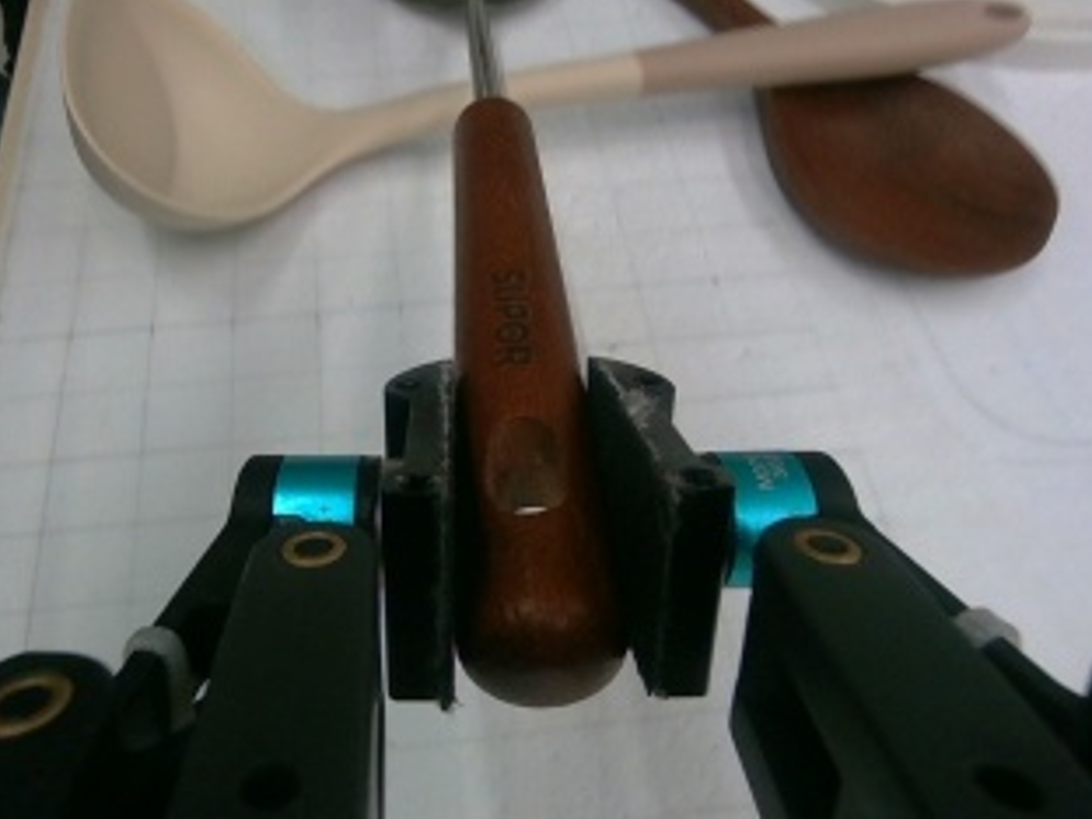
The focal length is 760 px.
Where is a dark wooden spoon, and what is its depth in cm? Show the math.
Pixel: (915, 183)
Edge pixels: (784, 190), (1038, 164)
Size in the image = sqrt((1038 - 784)^2 + (190 - 164)^2) = 255 px
True size ≈ 7.6 cm
Distance from the camera = focal length * true size / size in the image = 760 * 7.6 / 255 = 22.7 cm
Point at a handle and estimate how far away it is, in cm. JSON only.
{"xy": [540, 617], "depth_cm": 8.2}
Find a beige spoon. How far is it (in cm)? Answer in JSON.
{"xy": [204, 145], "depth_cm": 24.9}
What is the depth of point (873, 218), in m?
0.22
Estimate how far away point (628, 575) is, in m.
0.09
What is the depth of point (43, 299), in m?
0.23
